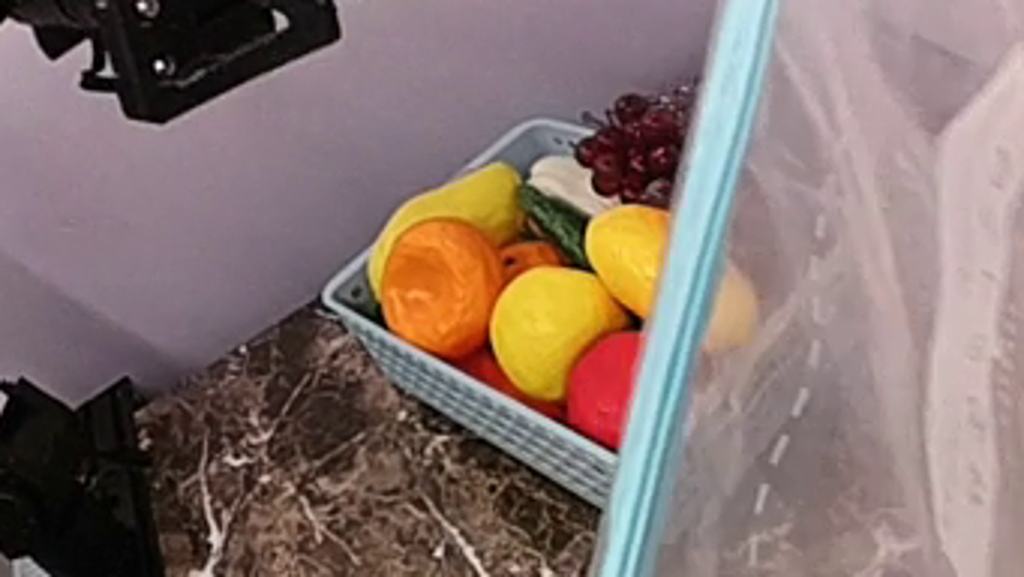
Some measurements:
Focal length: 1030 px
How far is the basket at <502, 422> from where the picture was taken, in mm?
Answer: Approx. 570 mm
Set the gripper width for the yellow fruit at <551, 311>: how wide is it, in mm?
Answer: Approx. 70 mm
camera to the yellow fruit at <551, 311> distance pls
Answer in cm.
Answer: Approx. 54.9 cm
